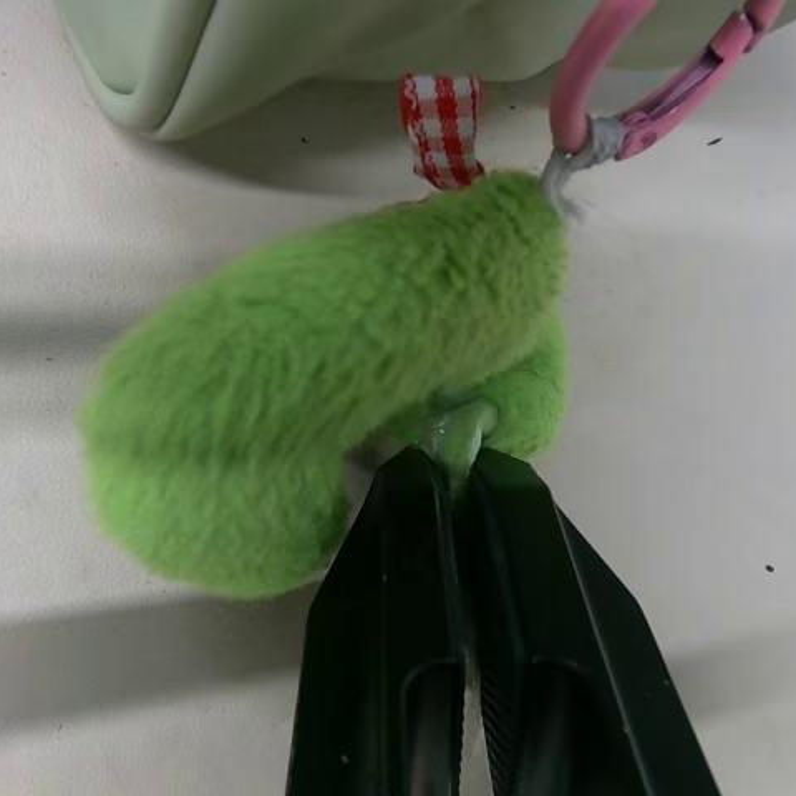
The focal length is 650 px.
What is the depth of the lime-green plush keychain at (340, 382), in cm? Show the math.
Real size: about 6.2 cm
Edges: (100, 517), (566, 256)
Size in the image = sqrt((566 - 100)^2 + (517 - 256)^2) = 534 px
Depth = focal length * real size / size in the image = 650 * 6.2 / 534 = 7.5 cm
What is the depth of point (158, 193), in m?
0.10
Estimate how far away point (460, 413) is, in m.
0.08
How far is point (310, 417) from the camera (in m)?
0.07
